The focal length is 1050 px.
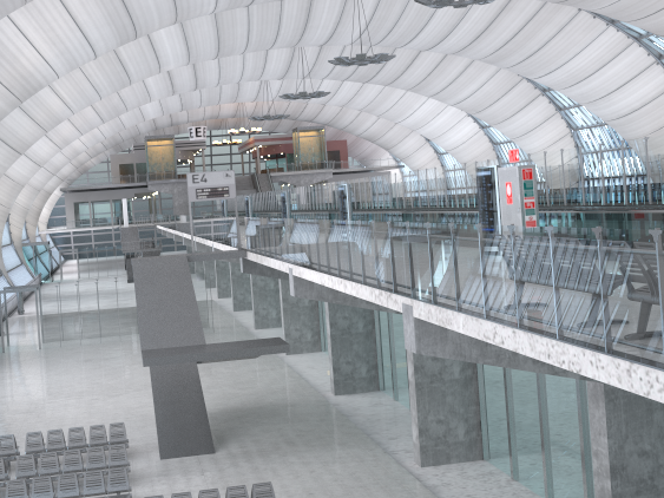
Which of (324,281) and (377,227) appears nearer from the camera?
(377,227)

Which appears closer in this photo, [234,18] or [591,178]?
[591,178]

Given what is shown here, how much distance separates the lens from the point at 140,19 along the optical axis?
47013 millimetres

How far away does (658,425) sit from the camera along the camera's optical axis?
1540 cm

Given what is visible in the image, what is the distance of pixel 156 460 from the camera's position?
89.4 ft

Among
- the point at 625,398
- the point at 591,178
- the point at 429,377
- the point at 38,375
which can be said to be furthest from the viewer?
the point at 38,375

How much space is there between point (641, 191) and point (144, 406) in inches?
779

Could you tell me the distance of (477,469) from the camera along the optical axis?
24722 millimetres

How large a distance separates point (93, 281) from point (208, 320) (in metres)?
6.60

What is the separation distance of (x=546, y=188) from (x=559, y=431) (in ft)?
21.4

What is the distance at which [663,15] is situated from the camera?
53.7 metres

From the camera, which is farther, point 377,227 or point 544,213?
point 544,213

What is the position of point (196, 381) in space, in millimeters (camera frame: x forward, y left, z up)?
(31139, 4020, -3918)

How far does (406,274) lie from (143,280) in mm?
17318

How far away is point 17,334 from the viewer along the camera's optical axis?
59245 millimetres

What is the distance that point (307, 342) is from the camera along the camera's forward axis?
44.9 metres

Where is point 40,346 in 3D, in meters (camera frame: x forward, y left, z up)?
(51.85, 14.43, -4.81)

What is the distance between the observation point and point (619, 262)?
8.45 metres

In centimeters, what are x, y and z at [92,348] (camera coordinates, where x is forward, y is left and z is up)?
(5066, 1158, -480)

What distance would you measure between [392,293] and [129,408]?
68.7ft

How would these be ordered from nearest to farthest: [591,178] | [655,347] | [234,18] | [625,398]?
[655,347], [625,398], [591,178], [234,18]

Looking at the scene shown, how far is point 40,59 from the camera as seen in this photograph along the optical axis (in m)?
45.5

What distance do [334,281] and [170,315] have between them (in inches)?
395
